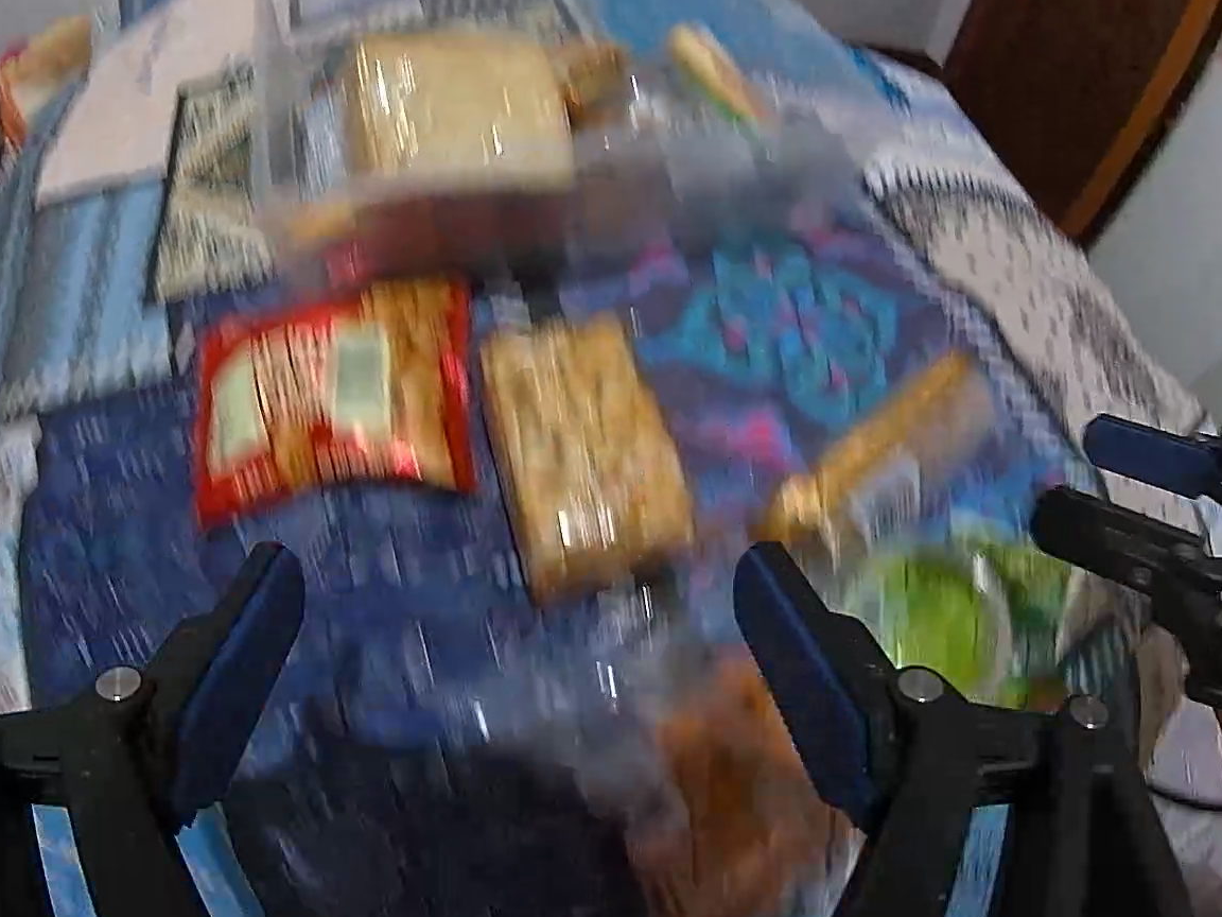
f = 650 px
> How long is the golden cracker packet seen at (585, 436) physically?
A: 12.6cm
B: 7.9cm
B
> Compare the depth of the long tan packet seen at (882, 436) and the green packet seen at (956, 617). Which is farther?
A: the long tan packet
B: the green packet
A
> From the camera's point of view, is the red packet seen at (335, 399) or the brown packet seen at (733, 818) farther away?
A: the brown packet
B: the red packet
B
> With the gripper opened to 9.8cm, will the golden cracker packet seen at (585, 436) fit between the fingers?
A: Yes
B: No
A
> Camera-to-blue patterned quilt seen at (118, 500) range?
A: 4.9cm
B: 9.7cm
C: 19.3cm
C
